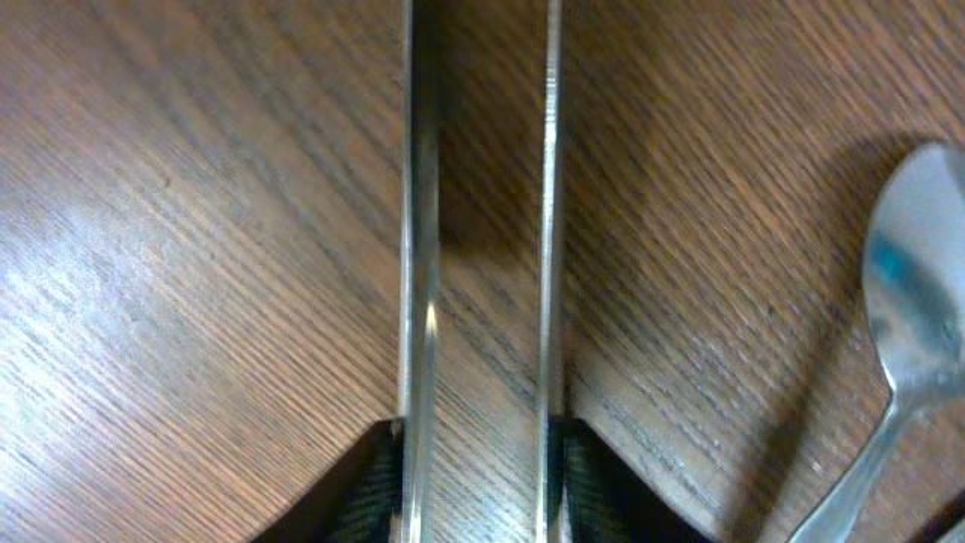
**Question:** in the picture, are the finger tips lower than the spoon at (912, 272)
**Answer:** Yes.

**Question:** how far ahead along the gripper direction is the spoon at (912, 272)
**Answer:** ~0.9 cm.

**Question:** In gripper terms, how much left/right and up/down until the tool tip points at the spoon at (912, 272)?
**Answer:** Right by 7.9 cm / up by 3.3 cm.

